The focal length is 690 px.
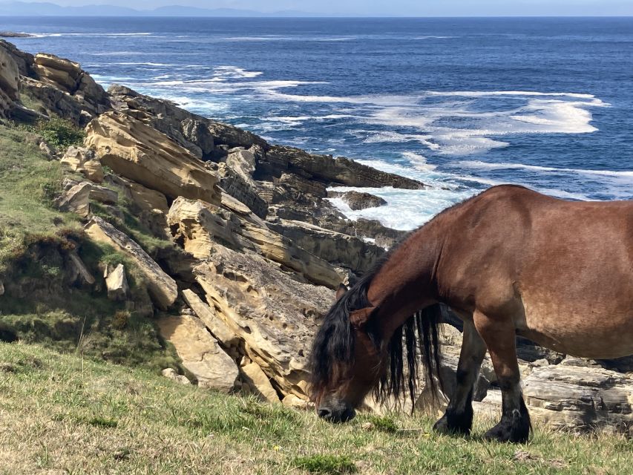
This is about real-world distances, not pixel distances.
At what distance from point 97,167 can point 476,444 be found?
46.2 feet

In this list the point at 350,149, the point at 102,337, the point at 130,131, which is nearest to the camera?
the point at 102,337

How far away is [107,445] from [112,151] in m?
15.7

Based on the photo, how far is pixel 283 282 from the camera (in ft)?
55.6

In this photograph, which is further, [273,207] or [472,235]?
[273,207]

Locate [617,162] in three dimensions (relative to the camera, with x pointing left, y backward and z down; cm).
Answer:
(-2480, -5694, -621)

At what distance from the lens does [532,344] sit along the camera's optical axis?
22.1 meters

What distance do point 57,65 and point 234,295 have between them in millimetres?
26425

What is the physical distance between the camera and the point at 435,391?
9.61 meters

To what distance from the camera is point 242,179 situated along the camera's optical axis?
32344 millimetres

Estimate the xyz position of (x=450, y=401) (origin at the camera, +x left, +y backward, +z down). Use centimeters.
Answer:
(-176, -903, 215)

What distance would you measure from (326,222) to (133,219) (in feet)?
49.9

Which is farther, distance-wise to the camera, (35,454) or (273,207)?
(273,207)

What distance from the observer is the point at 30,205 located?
1647 cm

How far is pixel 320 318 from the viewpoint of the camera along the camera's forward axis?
15703 millimetres

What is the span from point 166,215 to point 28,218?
475cm

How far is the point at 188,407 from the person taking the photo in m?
8.84

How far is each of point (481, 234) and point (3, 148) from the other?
622 inches

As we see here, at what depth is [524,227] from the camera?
7996 mm

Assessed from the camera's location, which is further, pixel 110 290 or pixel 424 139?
pixel 424 139

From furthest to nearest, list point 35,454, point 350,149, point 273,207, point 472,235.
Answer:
point 350,149 → point 273,207 → point 472,235 → point 35,454

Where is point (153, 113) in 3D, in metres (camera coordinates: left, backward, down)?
(9.53, -40.28, -7.26)

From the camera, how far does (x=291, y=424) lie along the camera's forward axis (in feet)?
27.3
